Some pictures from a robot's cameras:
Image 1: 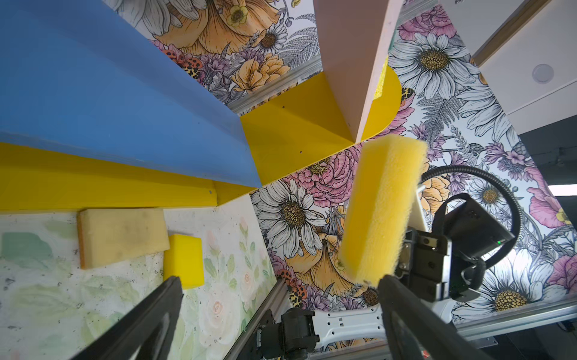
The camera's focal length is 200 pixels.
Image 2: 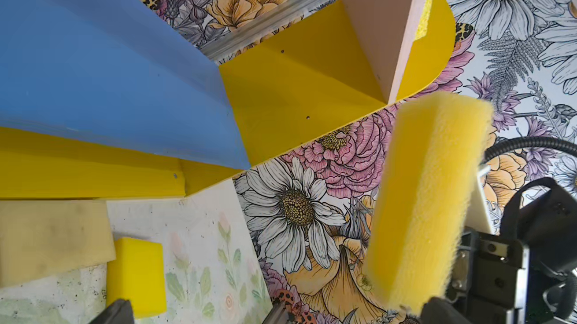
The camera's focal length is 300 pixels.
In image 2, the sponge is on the right.
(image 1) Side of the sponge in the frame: right.
